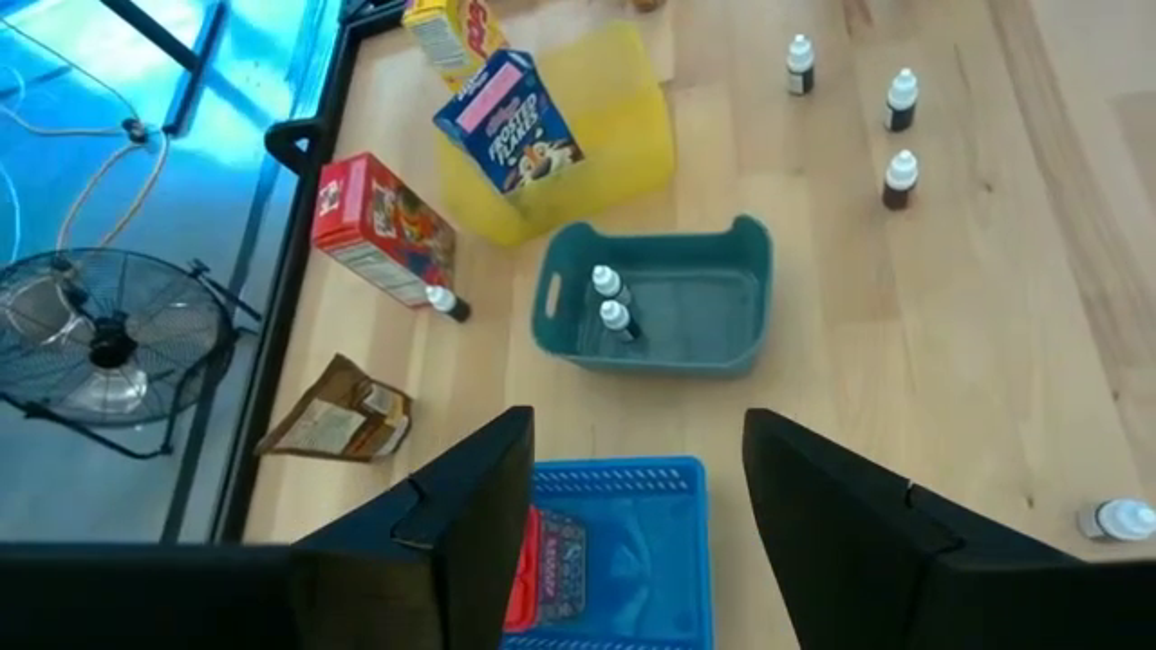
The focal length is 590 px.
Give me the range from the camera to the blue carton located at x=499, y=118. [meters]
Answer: Roughly 0.405 m.
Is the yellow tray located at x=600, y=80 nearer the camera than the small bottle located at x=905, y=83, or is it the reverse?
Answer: Going with the small bottle.
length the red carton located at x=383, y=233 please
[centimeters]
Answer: My estimate is 11.6 cm.
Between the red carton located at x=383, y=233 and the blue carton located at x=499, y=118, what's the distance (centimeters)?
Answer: My estimate is 12.0 cm.
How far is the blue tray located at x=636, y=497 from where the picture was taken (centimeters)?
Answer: It's about 37.9 cm away.
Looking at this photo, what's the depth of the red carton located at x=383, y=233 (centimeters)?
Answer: It's roughly 43.1 cm from the lens.
